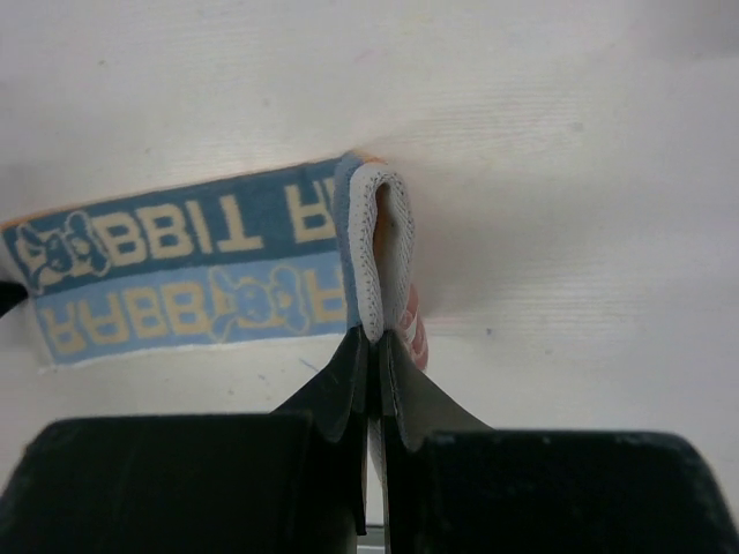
- Checking: how far is the spot at (38, 284) from my camera right now, in inches?
- 14.8 inches.
- Hey, which is nearer the camera, the towel at (173, 277) or the spot at (388, 225)?
- The spot at (388, 225).
- Please estimate how far the spot at (381, 338) lies from the towel at (173, 277). Give it in inches.
- 10.8 inches.
- From where this photo was taken, how far away is the spot at (465, 396), in inches?
- 13.1 inches.
- Of the two, the spot at (521, 77) and the spot at (97, 234), which one is farther back?
- The spot at (97, 234).
- Please compute the straight-line distance between the spot at (288, 259) and the spot at (38, 284). Give it in inches.
- 8.8 inches.
- Range to the spot at (288, 259), in inches?
- 13.1 inches.
- Quick one: depth of the spot at (381, 338), in inches?
- 5.2 inches.
